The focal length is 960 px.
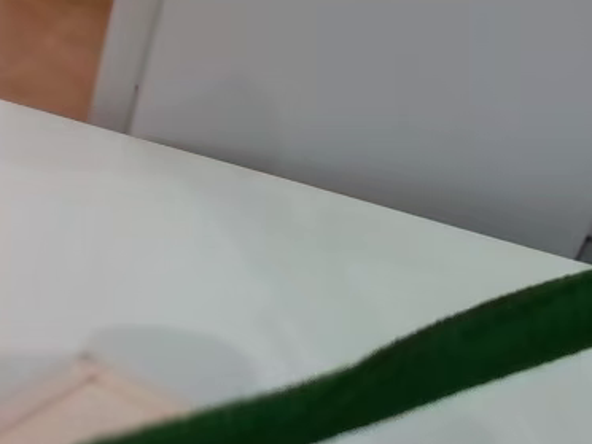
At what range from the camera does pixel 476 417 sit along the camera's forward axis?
1.683ft

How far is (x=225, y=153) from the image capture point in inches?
29.53

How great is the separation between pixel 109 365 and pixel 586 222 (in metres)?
0.47

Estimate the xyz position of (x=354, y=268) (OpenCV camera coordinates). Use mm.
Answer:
(38, 30, 623)

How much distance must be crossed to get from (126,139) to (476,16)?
0.27 m

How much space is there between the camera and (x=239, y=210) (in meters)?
0.65

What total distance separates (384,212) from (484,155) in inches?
4.08

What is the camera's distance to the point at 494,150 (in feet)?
2.49

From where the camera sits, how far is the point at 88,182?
0.62 metres

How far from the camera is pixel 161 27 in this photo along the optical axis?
2.312 ft

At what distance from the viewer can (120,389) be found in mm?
448

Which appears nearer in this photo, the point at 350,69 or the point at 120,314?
the point at 120,314

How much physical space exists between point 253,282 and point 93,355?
0.433ft

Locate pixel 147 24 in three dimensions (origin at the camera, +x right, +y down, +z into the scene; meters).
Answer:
(-0.106, -0.140, 0.705)

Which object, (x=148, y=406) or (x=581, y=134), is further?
(x=581, y=134)

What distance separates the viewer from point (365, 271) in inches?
24.52

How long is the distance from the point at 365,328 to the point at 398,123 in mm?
238

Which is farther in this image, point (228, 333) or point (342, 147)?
point (342, 147)

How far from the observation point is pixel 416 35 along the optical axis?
715 mm

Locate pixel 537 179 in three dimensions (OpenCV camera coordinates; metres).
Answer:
(0.193, -0.034, 0.770)

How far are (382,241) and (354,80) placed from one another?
13.2 cm
